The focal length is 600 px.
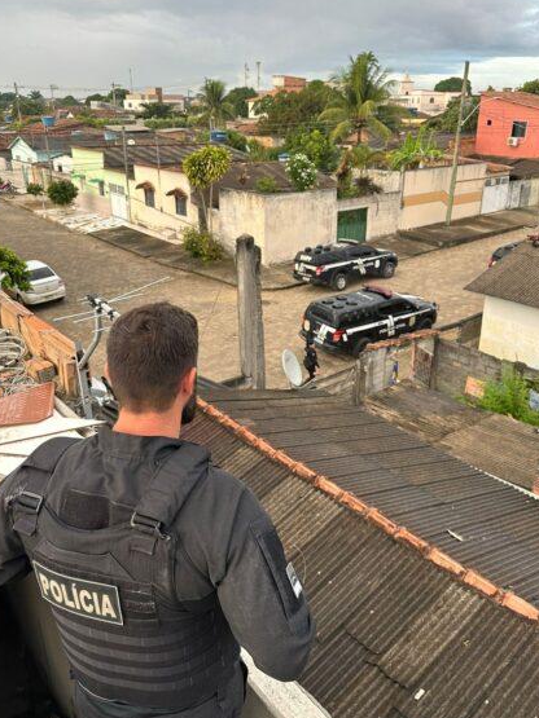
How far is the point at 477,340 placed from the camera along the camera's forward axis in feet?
51.7

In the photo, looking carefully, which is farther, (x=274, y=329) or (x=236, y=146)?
(x=236, y=146)

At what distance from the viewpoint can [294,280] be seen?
20.7m

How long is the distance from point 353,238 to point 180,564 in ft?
79.0

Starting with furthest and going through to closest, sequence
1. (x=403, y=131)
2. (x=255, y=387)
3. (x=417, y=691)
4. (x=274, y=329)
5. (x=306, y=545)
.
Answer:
(x=403, y=131) → (x=274, y=329) → (x=255, y=387) → (x=306, y=545) → (x=417, y=691)

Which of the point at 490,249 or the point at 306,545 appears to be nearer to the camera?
the point at 306,545

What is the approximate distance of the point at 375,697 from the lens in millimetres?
3589

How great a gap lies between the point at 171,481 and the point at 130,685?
24.9 inches

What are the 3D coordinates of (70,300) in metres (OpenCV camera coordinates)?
(-6.37, -1.87, 19.32)

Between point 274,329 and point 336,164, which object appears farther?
point 336,164

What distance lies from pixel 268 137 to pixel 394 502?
45.3 metres

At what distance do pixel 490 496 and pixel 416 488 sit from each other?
1103 mm

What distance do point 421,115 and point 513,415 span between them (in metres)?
69.8

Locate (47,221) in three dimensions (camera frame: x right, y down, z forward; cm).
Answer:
(-1128, -698, 3051)

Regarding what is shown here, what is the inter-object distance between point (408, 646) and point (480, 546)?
155cm

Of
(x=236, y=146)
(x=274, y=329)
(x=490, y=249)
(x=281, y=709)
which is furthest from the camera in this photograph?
(x=236, y=146)

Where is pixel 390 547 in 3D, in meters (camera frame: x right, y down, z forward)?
(0.94, 1.46, 4.70)

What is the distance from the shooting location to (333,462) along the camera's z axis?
6.34 meters

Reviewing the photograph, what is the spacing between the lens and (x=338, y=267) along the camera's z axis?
1963 centimetres

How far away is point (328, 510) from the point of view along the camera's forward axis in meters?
5.23

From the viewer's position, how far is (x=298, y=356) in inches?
611

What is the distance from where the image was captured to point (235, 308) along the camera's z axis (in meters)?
18.5

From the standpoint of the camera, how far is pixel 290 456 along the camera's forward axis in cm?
622
